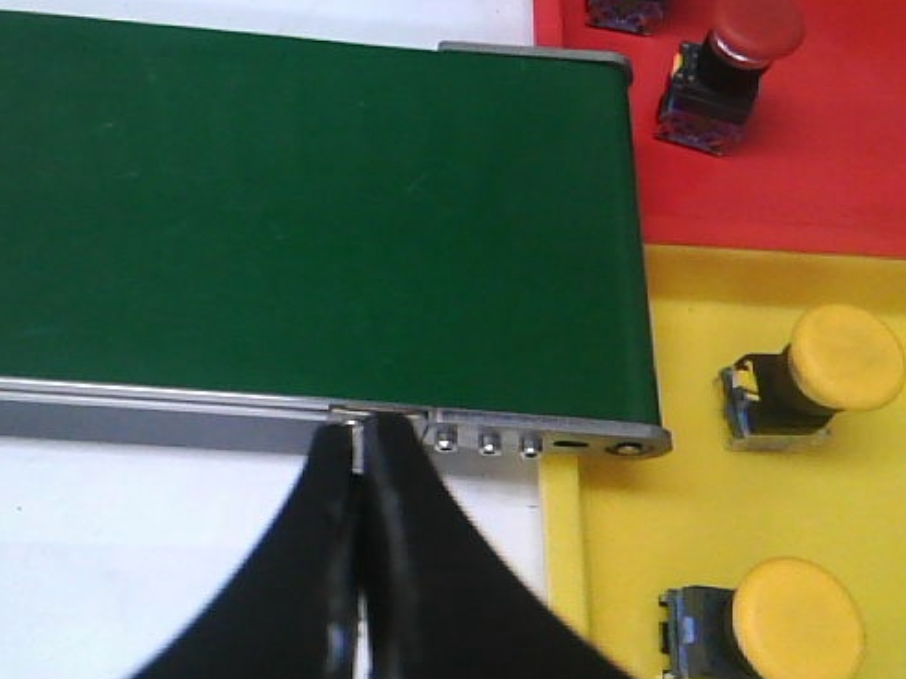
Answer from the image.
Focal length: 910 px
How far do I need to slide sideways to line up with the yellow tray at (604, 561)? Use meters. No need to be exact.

0.09 meters to the right

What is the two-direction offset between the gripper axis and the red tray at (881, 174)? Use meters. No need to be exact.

0.24 meters to the right; 0.05 meters down

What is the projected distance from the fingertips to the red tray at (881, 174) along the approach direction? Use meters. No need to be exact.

0.32 meters

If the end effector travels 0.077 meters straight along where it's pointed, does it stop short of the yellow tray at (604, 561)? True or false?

True

